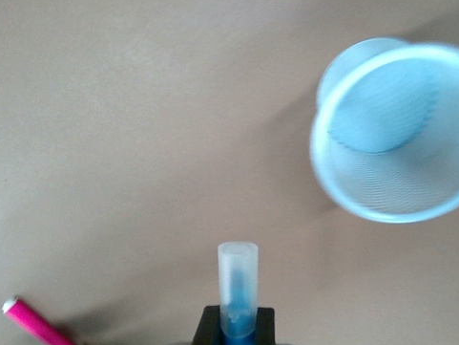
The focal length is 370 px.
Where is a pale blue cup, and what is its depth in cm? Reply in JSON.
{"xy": [411, 141], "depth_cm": 26.1}
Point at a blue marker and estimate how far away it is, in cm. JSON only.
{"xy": [239, 270], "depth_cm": 14.3}
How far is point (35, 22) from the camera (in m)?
0.27
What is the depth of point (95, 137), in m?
0.30
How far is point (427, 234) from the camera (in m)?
0.31
